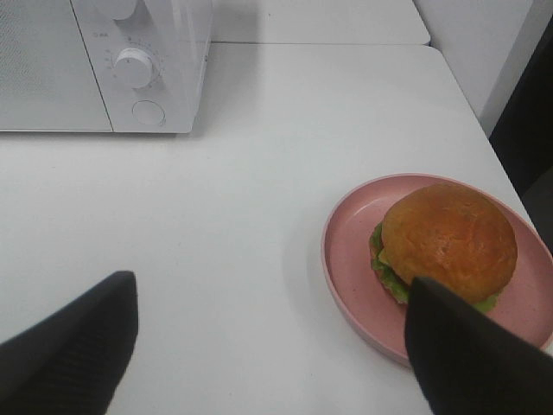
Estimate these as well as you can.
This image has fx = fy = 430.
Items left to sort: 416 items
- Give me the range from the camera to the round pink plate near column 345, row 251.
- 0.41 m
- What's the camera depth reading for the burger near column 449, row 238?
- 0.31 m
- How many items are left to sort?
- There are 416 items left to sort.
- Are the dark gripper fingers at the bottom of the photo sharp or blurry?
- They look blurry and out of focus.
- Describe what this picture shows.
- A burger with lettuce sits on a pink plate on a white surface, with a grey box with knobs at the back left and two dark gripper fingers at the bottom edge.
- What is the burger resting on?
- The burger is on a pink plate.
